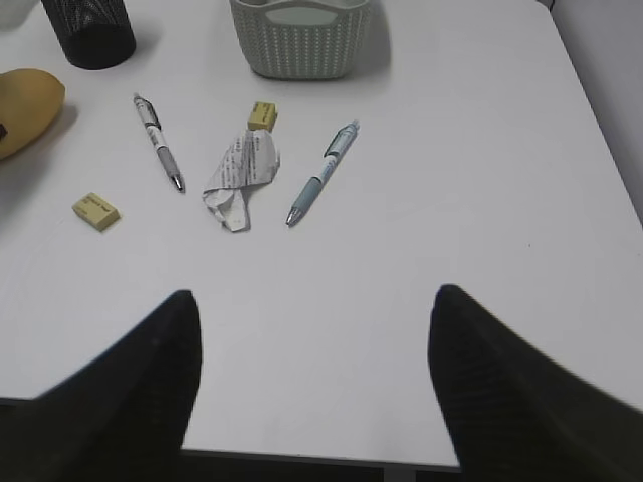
sideways offset of the eraser @ 92,208 from fingertips: left: 181mm
lateral correction for the paper @ 251,160: left
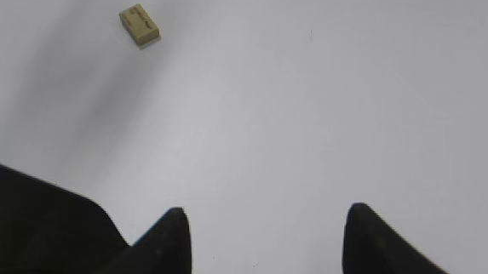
sideways offset of the eraser @ 137,21 from fingertips: left: 109mm
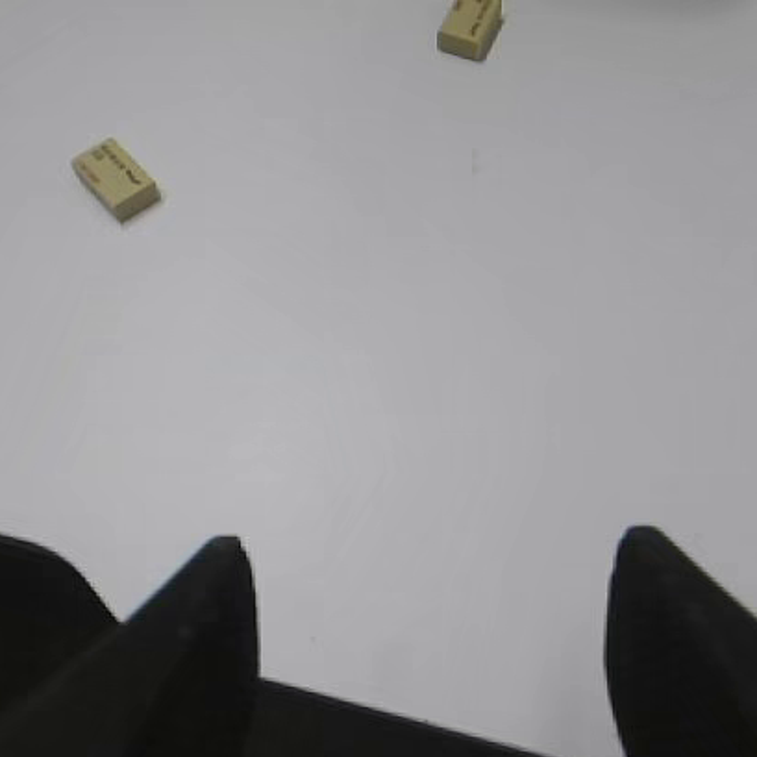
sideways offset of the eraser @ 106,167 from fingertips: left: 132mm
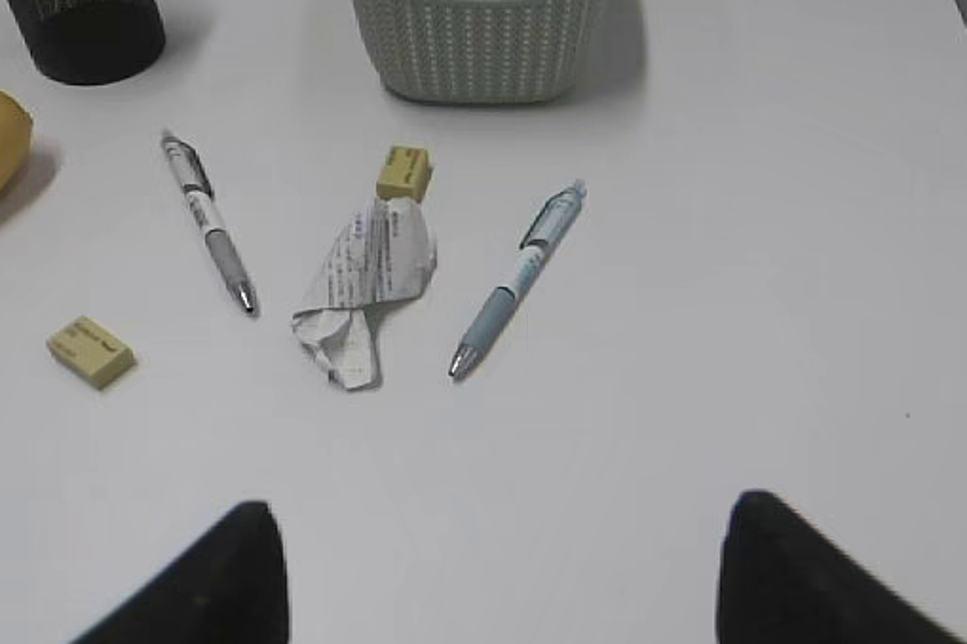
sideways offset of the paper @ 382,257 from fingertips: left: 53mm
